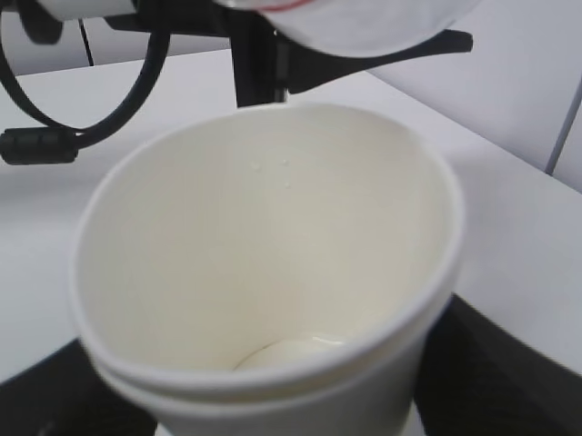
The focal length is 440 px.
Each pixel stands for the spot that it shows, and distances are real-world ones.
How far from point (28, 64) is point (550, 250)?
65.2cm

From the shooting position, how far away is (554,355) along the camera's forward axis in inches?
8.62

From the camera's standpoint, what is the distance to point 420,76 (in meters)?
0.490

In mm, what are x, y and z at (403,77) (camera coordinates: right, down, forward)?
(128, -144, 518)

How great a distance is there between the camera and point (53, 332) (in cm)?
23.9

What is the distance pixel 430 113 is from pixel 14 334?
0.404 metres

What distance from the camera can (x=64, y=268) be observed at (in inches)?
11.05

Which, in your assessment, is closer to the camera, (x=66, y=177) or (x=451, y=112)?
(x=66, y=177)

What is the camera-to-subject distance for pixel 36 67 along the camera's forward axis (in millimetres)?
616

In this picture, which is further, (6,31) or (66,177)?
(6,31)

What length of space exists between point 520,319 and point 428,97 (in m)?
0.304

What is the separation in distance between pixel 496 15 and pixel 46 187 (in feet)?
1.314

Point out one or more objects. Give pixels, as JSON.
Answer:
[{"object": "cup", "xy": [265, 263]}, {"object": "little water", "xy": [305, 349]}]

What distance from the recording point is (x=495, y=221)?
12.19 inches

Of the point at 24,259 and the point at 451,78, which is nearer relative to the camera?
the point at 24,259

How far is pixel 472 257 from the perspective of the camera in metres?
0.279

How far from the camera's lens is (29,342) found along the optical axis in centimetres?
23.4

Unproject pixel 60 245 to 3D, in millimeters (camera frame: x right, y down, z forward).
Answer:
(-155, 29, 300)
